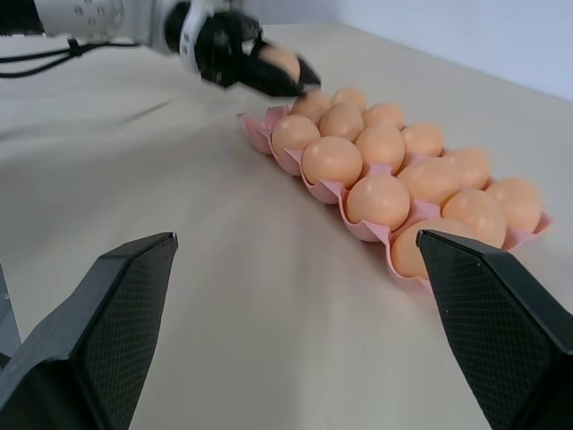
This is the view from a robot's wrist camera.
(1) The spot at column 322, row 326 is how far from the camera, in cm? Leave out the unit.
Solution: 20.0
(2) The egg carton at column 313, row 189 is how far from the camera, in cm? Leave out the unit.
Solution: 27.1
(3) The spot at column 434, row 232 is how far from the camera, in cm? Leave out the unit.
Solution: 10.0
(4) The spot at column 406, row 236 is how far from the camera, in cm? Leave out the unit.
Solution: 22.1
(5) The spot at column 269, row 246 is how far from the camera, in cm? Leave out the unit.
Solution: 24.9
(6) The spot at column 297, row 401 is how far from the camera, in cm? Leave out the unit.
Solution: 16.6
